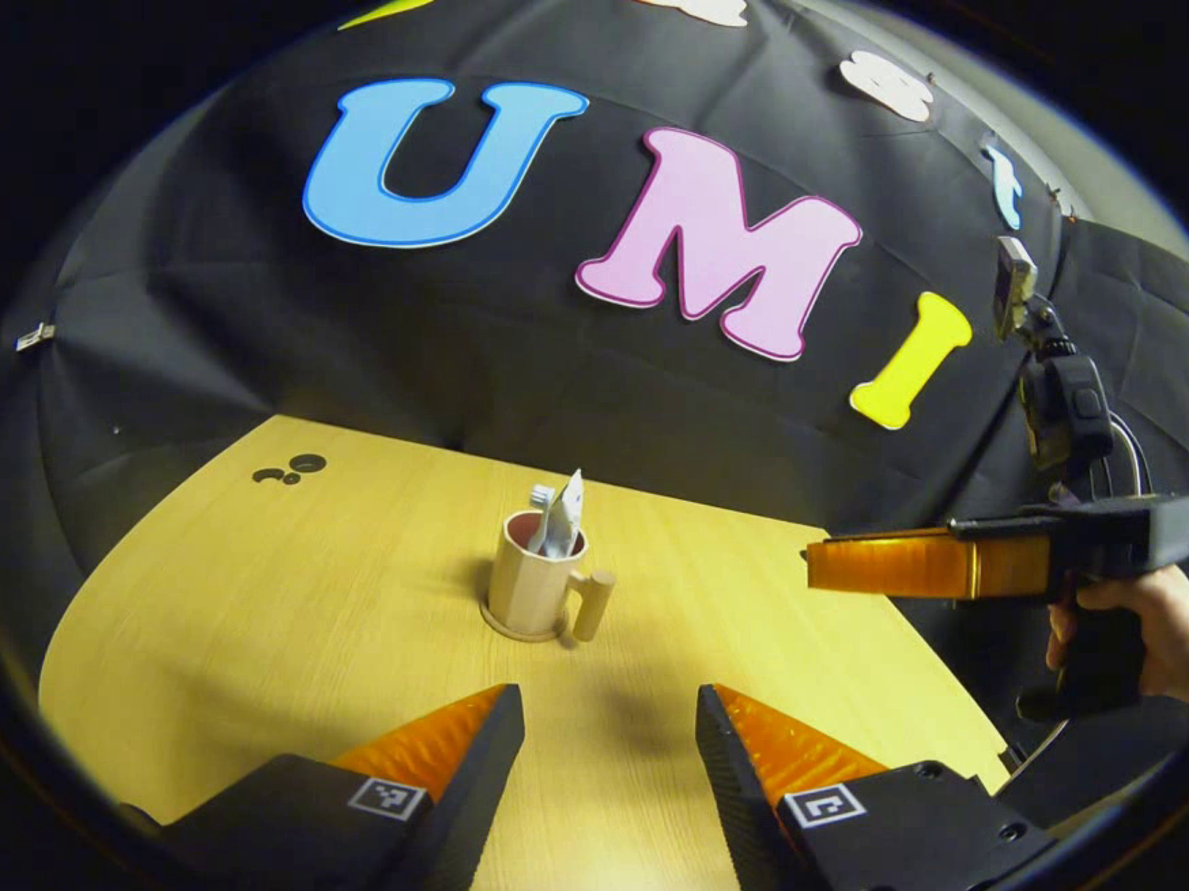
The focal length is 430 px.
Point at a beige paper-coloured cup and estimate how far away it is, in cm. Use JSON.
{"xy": [532, 582], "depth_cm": 35.3}
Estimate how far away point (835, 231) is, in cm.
46.1
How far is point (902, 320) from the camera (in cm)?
56.4
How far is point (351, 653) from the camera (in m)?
0.29
